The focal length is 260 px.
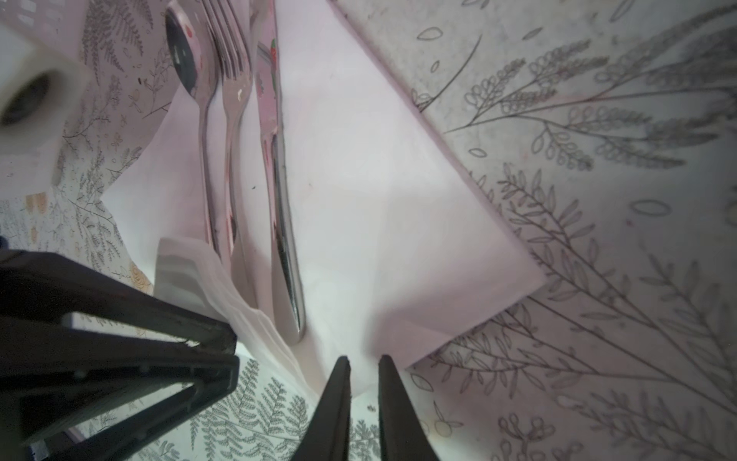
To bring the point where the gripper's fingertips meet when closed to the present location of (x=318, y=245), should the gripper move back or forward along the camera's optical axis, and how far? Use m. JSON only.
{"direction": "forward", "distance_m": 0.024}

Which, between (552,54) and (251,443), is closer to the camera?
(552,54)

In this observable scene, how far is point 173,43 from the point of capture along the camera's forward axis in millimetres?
136

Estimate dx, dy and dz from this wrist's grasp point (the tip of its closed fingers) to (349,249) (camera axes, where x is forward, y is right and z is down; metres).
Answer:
(0.017, -0.005, -0.041)

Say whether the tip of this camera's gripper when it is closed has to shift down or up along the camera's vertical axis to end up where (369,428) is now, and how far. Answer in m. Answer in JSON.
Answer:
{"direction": "down", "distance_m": 0.033}

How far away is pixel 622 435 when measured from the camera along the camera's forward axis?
0.247 feet

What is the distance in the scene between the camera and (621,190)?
0.239 ft

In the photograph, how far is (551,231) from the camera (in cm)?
8.1

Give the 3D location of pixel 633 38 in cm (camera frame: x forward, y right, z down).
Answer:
(7.0, 7.3, -4.8)

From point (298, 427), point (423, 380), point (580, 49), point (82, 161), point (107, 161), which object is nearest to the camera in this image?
point (580, 49)

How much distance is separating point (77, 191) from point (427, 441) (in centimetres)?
34.9

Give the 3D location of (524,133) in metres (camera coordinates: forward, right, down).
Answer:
(0.083, 0.051, -0.027)

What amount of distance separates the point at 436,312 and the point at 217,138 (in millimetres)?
146

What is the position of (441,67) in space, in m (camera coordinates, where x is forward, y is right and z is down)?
(0.093, 0.028, -0.053)

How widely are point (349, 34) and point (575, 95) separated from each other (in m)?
0.085

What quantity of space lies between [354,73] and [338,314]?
3.83 inches

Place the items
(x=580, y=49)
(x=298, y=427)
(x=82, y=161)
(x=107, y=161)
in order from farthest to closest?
(x=82, y=161) → (x=107, y=161) → (x=298, y=427) → (x=580, y=49)

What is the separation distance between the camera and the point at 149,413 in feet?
0.304

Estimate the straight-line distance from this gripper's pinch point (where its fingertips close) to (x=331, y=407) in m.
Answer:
0.027

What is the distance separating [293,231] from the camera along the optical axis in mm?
126

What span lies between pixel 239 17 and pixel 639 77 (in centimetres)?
16.9

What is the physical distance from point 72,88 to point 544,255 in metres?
0.152

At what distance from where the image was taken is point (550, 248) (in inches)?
3.19

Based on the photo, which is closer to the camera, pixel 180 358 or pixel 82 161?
pixel 180 358

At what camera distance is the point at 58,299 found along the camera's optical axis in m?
0.090

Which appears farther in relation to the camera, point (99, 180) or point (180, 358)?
point (99, 180)

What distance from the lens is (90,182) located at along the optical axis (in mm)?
231
